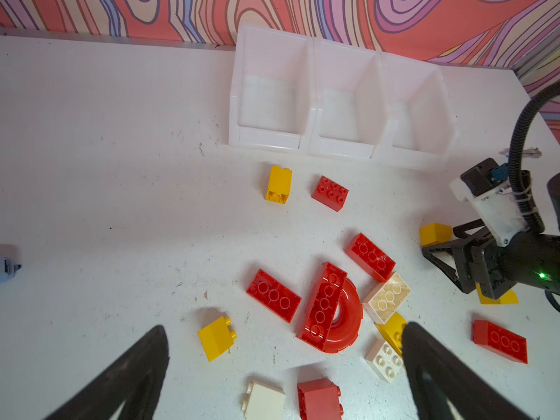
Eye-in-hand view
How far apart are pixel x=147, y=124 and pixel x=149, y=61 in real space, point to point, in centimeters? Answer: about 12.5 cm
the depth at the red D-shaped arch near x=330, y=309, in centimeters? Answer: about 30.4 cm
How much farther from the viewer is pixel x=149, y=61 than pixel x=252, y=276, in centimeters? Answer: about 8.6 cm
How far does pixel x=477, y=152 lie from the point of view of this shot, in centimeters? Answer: about 47.7 cm
